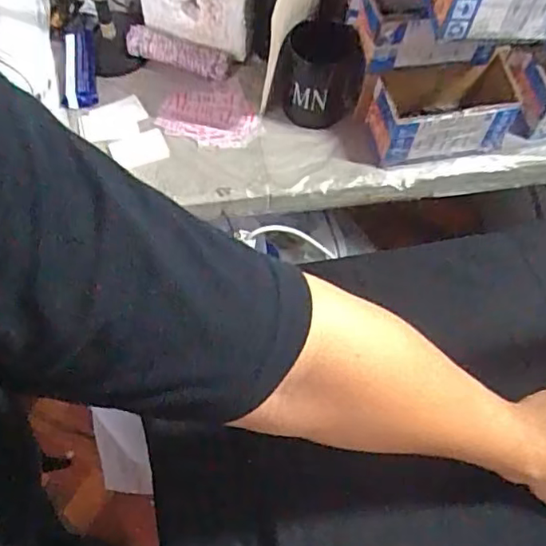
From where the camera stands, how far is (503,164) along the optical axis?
2.701ft

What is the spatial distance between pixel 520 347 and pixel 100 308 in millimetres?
434

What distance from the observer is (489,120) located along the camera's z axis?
2.484ft

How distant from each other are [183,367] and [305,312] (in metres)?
0.074

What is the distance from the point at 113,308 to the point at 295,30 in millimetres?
667

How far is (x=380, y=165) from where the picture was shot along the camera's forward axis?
0.816 meters

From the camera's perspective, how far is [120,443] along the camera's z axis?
796mm

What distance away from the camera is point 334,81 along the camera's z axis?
79.9cm

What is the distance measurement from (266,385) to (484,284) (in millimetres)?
347

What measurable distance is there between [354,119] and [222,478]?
53.4 centimetres

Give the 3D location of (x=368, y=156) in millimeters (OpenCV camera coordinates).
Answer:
(124, -143, 815)

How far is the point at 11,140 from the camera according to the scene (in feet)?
0.620

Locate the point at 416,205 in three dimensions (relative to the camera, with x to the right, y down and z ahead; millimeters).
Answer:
(263, -112, 1131)

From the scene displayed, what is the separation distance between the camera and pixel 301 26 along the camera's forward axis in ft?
2.647

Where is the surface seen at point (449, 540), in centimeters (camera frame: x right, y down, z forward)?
(13.4, 20.5, 42.2)

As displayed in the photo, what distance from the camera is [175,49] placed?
33.71 inches

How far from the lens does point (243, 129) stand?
830mm
